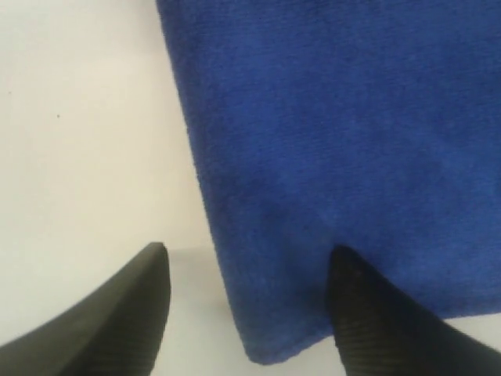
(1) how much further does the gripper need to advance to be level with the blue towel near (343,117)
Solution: approx. 0.010 m
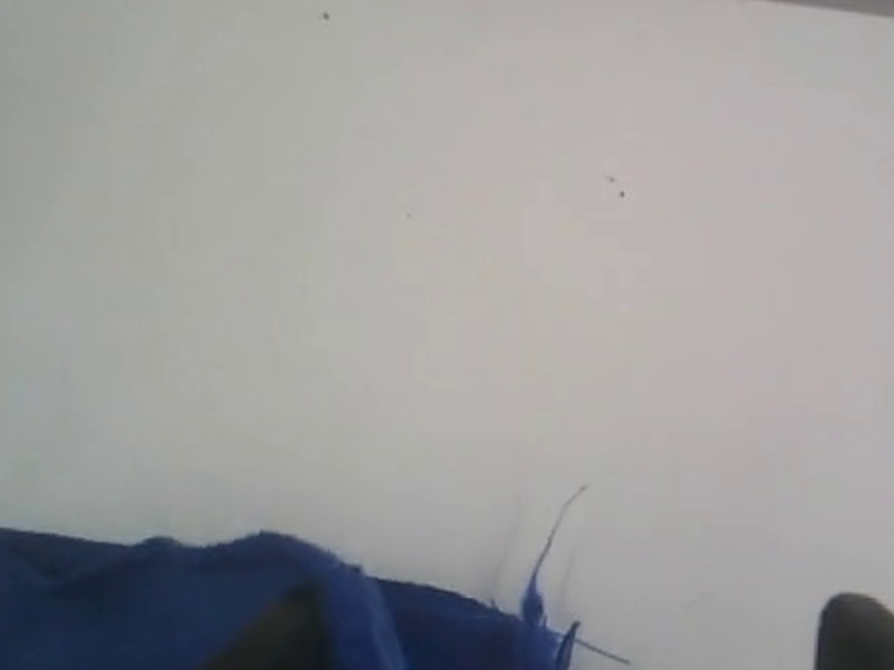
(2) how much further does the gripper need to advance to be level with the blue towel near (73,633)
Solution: approx. 0.085 m
